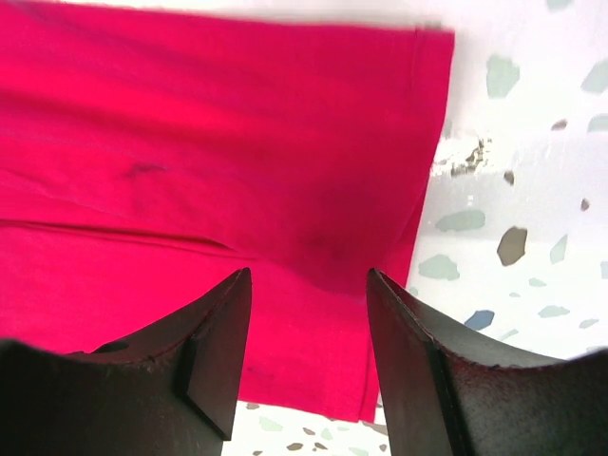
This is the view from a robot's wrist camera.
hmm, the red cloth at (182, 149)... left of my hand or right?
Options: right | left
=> left
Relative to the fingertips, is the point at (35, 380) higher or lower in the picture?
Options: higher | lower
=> lower
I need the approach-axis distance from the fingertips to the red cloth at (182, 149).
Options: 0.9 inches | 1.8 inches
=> 1.8 inches
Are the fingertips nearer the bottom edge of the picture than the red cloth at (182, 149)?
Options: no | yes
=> yes
